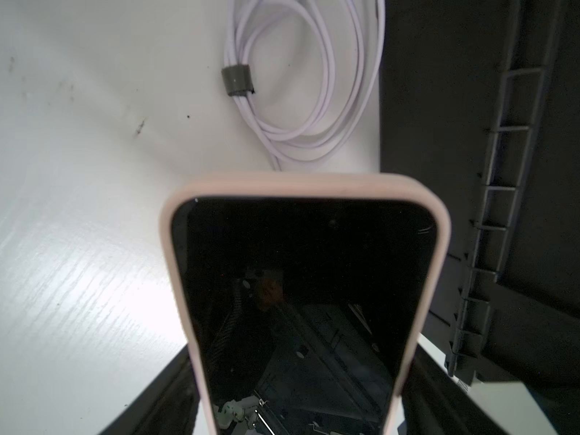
straight-line distance the point at (419, 117) to the grey strap near (237, 79) (centimetres) ... 13
the point at (48, 105) depth (centimetres) ... 11
depth at the grey strap near (237, 79) (centimetres) ... 14
sensor-to-point at (130, 329) distance (centimetres) ... 16
direct distance the point at (48, 105)–the point at (33, 275) (centimetres) ... 8
sensor-to-point at (13, 352) distance (centimetres) ... 14
closest to lens, the point at (419, 117) or the point at (108, 214) ... point at (108, 214)
the point at (33, 275) depth (centimetres) ... 13
